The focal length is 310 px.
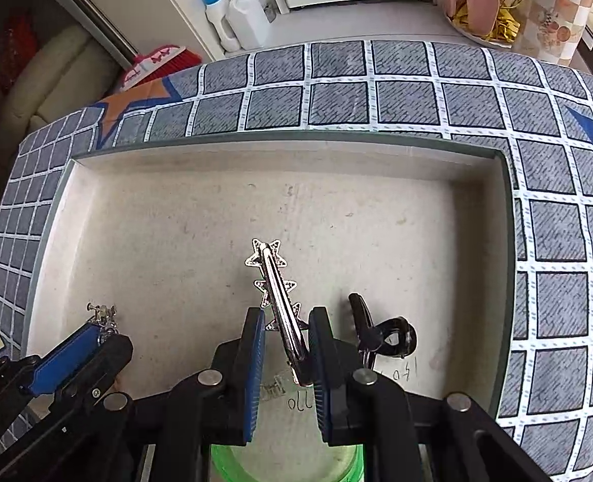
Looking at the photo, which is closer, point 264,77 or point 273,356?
point 273,356

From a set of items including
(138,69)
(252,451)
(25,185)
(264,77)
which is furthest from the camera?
(138,69)

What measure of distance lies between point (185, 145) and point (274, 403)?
14.6cm

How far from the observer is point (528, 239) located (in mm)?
130

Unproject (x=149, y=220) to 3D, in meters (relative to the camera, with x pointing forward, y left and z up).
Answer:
(0.192, 0.098, 0.014)

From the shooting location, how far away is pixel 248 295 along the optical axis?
15.8cm

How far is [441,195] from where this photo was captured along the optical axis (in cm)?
14.7

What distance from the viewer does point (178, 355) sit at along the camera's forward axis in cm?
15.8

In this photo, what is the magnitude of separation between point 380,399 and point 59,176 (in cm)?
34.4

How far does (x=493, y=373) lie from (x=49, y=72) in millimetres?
1224

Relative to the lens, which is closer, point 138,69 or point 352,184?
point 352,184

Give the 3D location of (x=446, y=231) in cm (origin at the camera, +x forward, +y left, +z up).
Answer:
(14.1, -7.4, 0.5)

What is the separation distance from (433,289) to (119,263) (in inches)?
7.61

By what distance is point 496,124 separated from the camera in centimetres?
14.9

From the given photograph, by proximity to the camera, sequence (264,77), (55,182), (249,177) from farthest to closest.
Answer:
(55,182)
(264,77)
(249,177)

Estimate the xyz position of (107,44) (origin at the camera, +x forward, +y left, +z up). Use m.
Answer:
(0.835, 0.696, 0.735)

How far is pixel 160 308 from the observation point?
17.0 centimetres

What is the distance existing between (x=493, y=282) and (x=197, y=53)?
1169mm

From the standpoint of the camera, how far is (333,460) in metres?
0.122

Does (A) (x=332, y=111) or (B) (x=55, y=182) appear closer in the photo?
(A) (x=332, y=111)

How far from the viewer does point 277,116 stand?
18.9 centimetres

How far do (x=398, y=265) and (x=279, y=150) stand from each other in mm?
82

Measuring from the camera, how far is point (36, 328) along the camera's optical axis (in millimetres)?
173
